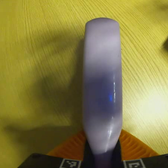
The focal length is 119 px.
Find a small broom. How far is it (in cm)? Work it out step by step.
Position in the image: (102, 78)
Endpoints: (82, 112), (122, 112)
Size in pixels = 122 − 82 = 40 px
True size ≈ 3.7 cm
Distance from the camera = focal length × true size / size in pixels = 119 × 3.7 / 40 = 11.0 cm
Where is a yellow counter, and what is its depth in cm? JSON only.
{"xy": [19, 63], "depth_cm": 14.7}
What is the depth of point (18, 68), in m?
0.146
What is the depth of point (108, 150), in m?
0.094
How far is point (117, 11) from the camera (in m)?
0.170
